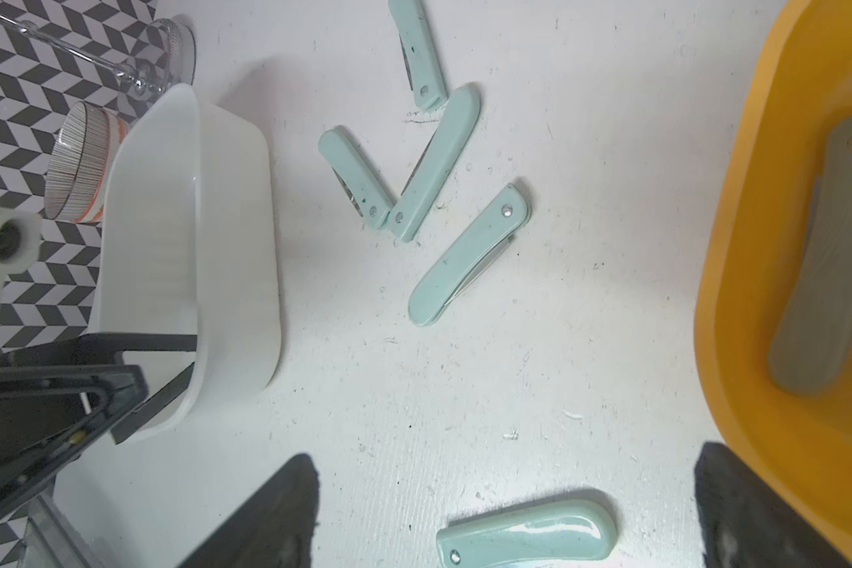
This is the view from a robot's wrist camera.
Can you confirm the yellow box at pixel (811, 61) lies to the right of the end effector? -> yep
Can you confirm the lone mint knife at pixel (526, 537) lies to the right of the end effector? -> yep
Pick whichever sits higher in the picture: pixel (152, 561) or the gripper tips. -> the gripper tips
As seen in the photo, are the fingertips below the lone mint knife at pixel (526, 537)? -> nope
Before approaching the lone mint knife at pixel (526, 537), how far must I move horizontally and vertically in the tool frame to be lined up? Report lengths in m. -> 0.024 m right, 0.125 m down
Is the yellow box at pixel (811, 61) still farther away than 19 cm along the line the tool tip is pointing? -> nope
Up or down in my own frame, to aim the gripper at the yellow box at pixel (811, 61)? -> up
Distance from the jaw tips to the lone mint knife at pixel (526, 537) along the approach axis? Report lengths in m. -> around 0.058 m
